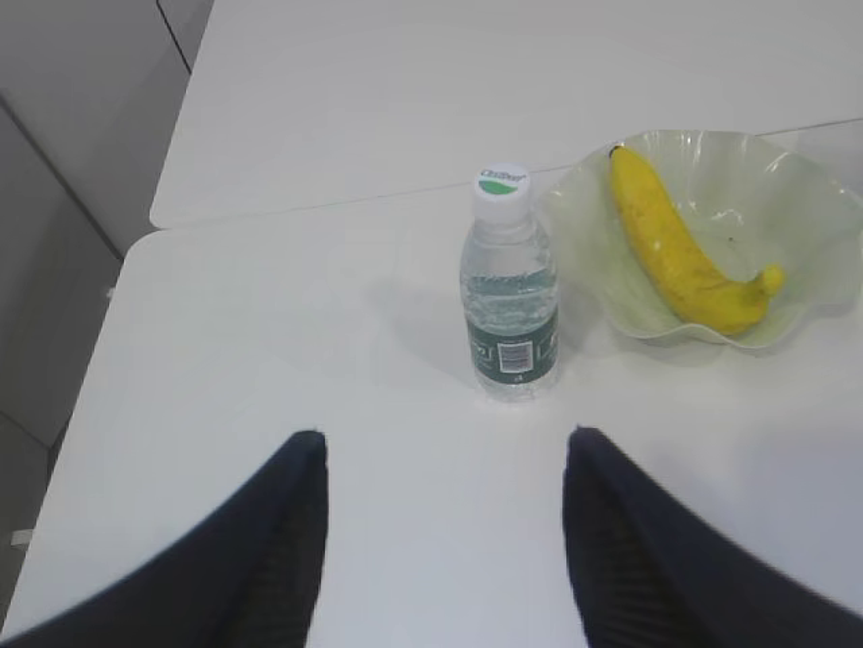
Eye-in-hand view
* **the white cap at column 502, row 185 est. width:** 2.8 cm
